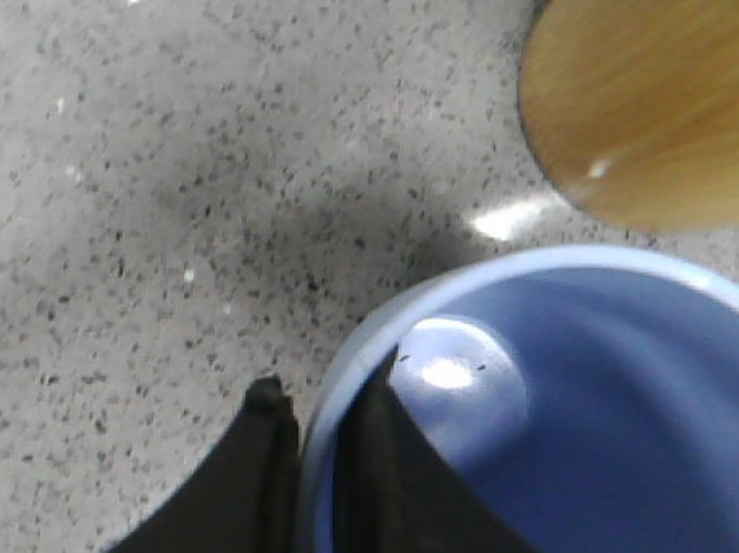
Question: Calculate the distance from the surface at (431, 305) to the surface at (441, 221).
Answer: 114 mm

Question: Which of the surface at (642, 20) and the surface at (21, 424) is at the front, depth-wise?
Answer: the surface at (642, 20)

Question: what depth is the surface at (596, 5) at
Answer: 166 mm

